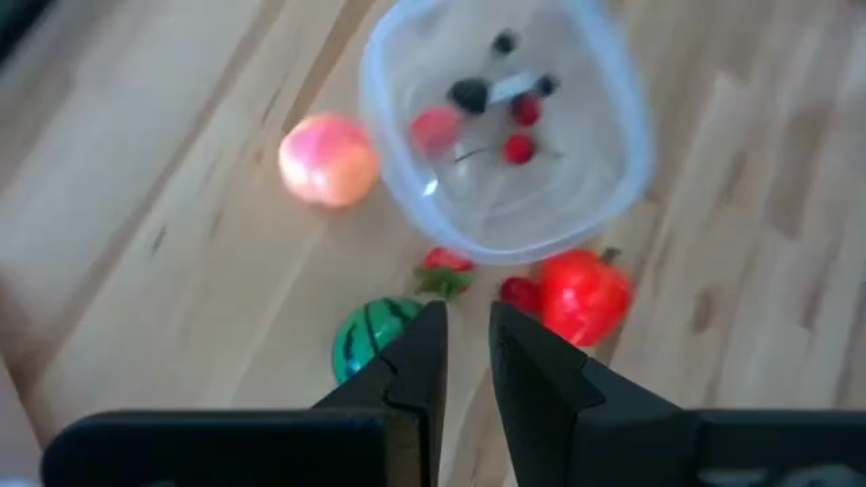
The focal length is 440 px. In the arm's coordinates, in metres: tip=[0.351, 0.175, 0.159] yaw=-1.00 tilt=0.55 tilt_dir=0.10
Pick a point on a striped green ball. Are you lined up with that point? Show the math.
Striped green ball: at (368, 337)
Spot straight below the gripper: (393, 315)
Offset right in the picture ≈ -0.013 m
Offset up in the picture ≈ -0.011 m
Picture right, in the arm's axes = (cos(yaw), sin(yaw)) = (cos(-1.00), sin(-1.00)) = (0.540, -0.841)
Picture up, in the arm's axes = (-sin(yaw), cos(yaw)) = (0.841, 0.540)
Move = offset right × picture right + offset up × picture up = -0.013 × (0.540, -0.841) + (-0.011) × (0.841, 0.540) = (-0.016, 0.005) m
Goal = tip + move = (0.351, 0.175) + (-0.016, 0.005) = (0.335, 0.180) m
Distance to move = √((-0.016)² + 0.005²) = 0.017 m
Lined up (within 0.02 m)? 0.017 < 0.02, so yes
